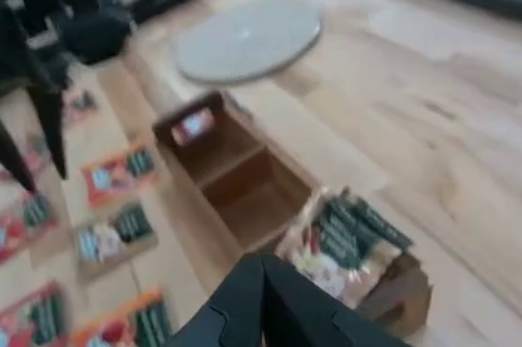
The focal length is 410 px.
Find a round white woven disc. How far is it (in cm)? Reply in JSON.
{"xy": [254, 38], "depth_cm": 52.2}
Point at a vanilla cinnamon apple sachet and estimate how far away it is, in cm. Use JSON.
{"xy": [340, 244], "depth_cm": 22.8}
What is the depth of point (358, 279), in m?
0.214
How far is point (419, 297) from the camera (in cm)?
22.2
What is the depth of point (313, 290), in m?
0.083
